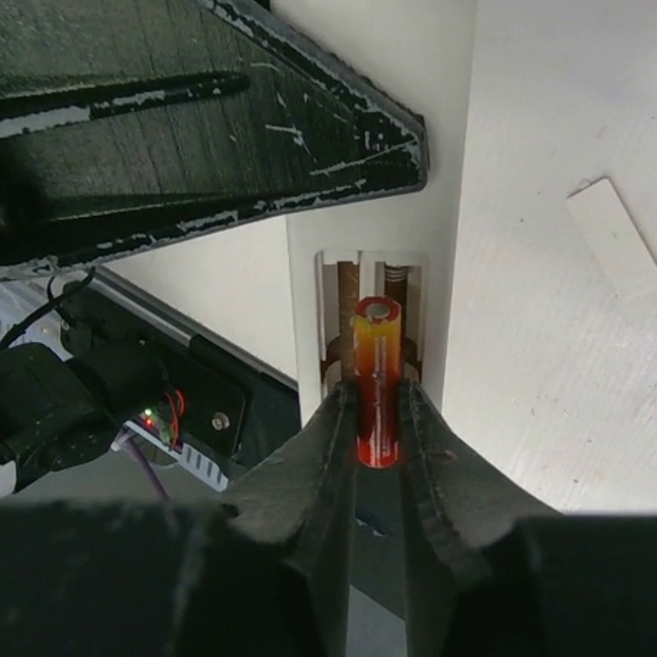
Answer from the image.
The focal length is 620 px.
Q: how far are the fingertips from the red-orange cylindrical battery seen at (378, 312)? 2.6cm
